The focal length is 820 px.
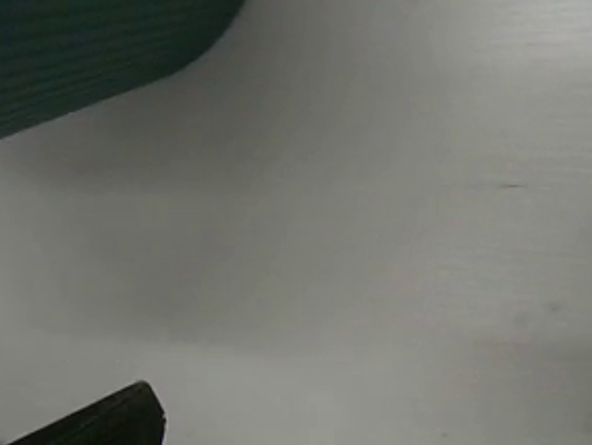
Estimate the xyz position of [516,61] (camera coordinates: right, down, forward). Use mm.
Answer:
(81, -59, 296)

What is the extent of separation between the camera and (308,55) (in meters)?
0.333

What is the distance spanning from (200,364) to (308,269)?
0.083 meters

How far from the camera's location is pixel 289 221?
1.174ft

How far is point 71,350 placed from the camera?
1.432 feet

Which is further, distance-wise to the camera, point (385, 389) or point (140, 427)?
point (385, 389)

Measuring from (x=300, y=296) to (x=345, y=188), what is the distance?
0.056 m

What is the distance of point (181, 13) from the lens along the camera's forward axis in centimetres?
29.2

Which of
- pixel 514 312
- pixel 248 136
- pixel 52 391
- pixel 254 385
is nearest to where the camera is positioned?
pixel 514 312

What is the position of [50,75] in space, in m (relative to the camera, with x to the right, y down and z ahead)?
(-0.064, -0.038, 0.236)

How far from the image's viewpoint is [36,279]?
43.2 cm

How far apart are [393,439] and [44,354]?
7.63 inches

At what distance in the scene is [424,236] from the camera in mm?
331

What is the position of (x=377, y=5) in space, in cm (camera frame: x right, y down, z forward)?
(3.1, -8.1, 31.5)

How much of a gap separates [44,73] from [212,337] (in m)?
0.188

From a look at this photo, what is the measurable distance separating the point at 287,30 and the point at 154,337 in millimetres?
166

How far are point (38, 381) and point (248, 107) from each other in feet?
0.671

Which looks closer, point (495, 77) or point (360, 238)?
point (495, 77)

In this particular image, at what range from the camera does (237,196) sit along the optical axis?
0.365 metres

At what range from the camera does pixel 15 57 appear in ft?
0.710

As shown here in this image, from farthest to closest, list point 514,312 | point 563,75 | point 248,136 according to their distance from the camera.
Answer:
point 248,136, point 514,312, point 563,75

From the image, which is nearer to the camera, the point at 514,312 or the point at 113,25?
the point at 113,25

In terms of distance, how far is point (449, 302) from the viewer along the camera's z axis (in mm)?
334
